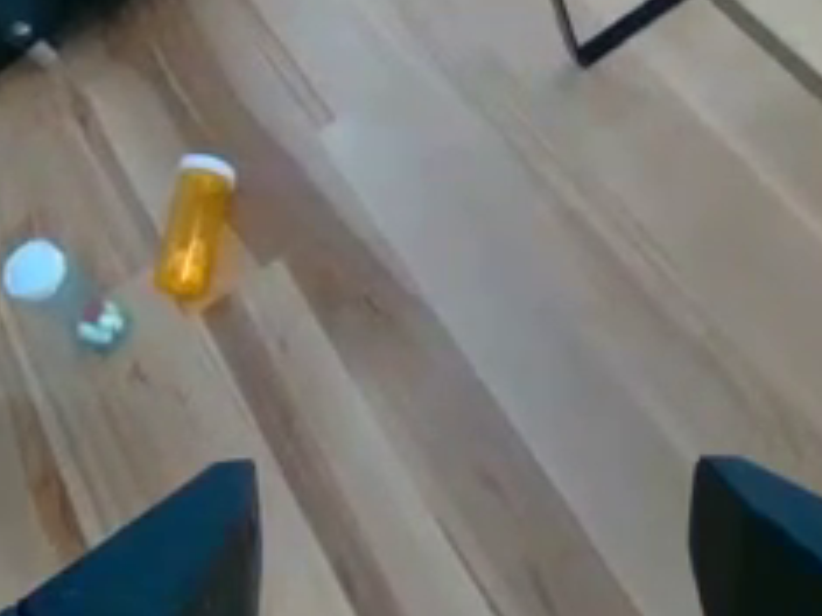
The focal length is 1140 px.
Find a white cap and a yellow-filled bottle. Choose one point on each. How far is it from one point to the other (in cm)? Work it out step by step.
White cap: at (33, 267), depth ≈ 46.9 cm
Yellow-filled bottle: at (204, 173), depth ≈ 51.2 cm
Gap across the image ≈ 7.8 cm
Depth gap = 51.2 - 46.9 = 4.3 cm
Straight-line distance = √(gap across the image² + depth gap²) = √(7.8² + 4.3²) = 8.9 cm
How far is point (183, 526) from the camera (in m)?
0.089
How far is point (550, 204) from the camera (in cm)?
46.9
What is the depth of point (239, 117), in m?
0.549
